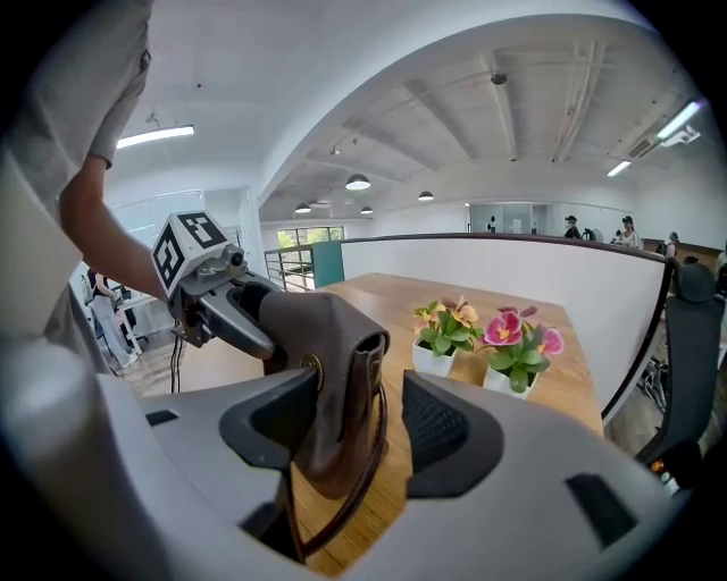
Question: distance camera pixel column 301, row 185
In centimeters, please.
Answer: Approx. 475.2 centimeters.

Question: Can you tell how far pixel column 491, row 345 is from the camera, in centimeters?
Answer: Approx. 18.7 centimeters.

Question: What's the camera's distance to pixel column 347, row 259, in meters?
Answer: Approx. 1.365 meters.

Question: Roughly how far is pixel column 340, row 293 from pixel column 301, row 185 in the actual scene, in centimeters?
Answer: Approx. 544.9 centimeters.

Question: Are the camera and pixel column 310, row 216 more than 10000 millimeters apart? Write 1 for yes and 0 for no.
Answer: 0

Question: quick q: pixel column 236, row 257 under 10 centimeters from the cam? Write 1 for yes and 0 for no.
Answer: 0

